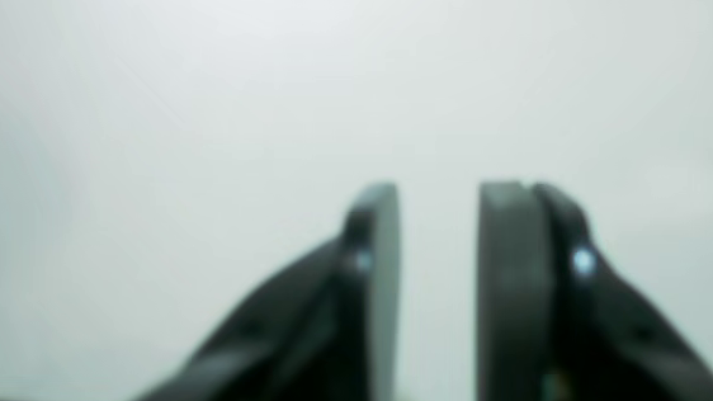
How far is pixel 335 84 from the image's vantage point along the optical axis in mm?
174

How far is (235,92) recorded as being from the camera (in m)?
0.170

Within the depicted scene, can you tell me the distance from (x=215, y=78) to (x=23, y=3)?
42mm

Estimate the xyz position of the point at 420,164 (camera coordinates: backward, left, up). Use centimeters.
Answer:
(-17.5, -1.7, 0.9)

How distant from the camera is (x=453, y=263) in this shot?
0.569 ft

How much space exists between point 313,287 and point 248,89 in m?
0.088

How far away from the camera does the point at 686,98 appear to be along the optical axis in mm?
190

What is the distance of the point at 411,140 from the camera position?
0.576 ft

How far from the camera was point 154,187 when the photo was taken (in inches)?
6.48

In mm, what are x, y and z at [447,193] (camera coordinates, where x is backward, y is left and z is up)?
(-175, -24, 2)

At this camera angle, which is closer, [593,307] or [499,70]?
[593,307]

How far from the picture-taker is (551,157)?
0.595 feet

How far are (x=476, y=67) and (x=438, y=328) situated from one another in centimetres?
6.8

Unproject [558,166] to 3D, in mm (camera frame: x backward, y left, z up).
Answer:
(-181, -55, 9)

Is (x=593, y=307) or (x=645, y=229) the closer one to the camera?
(x=593, y=307)

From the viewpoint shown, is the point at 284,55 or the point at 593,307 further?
the point at 284,55

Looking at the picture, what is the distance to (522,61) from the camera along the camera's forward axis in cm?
18.3

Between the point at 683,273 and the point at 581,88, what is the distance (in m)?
0.059

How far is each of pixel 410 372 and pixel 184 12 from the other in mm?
100

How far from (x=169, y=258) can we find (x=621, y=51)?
5.13 inches

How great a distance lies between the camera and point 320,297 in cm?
9.2
